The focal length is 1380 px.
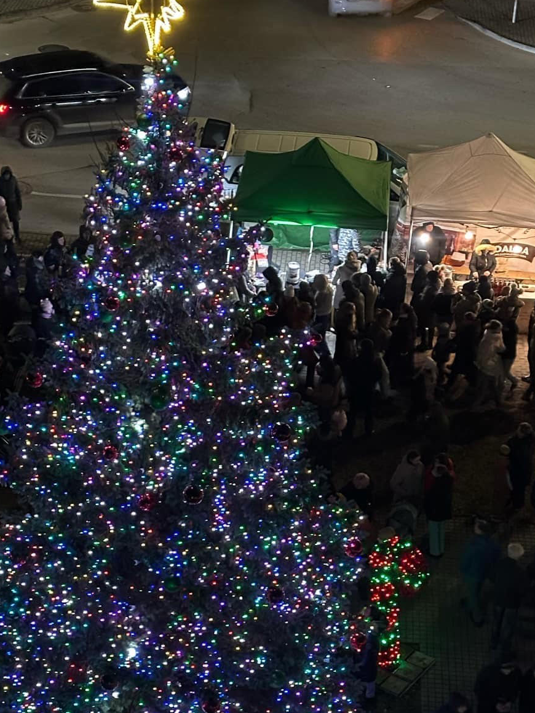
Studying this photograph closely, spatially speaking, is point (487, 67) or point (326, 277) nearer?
point (326, 277)

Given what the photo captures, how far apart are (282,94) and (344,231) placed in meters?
8.51

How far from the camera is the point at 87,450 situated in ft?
28.2

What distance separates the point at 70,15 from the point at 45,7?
697mm

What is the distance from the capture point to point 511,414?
17412 millimetres

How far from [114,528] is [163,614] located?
65cm

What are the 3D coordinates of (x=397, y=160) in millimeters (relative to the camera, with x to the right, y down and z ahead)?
(2028, -3045, 21648)

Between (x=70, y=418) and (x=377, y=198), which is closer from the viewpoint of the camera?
(x=70, y=418)

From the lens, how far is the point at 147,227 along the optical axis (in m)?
8.40

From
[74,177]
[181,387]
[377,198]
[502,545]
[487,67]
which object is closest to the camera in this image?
[181,387]

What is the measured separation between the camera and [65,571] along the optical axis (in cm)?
892

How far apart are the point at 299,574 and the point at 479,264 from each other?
10948mm

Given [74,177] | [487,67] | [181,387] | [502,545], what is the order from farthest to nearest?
1. [487,67]
2. [74,177]
3. [502,545]
4. [181,387]

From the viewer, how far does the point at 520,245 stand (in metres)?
19.8

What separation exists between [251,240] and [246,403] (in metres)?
1.08

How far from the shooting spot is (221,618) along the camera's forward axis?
29.0ft

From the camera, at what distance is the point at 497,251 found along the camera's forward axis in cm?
1982

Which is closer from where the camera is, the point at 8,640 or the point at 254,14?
the point at 8,640

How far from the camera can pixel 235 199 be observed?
18.4 metres

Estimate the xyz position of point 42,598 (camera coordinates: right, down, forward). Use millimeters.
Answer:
(-1477, 1587, 8954)

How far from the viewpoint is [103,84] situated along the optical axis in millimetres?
24316

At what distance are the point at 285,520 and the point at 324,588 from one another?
641 millimetres

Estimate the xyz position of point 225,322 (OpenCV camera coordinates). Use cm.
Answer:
(-26, -21, 859)
